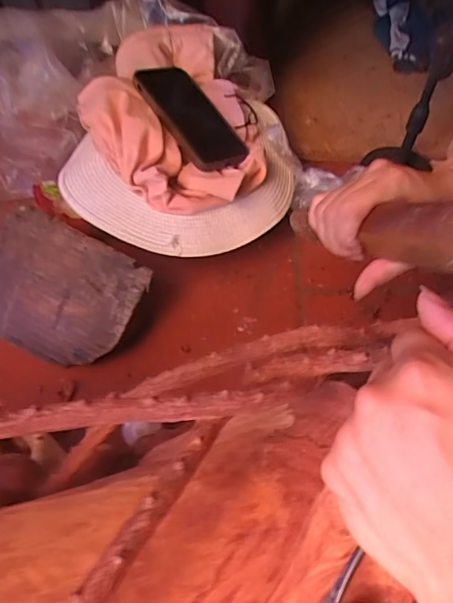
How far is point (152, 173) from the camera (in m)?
0.527
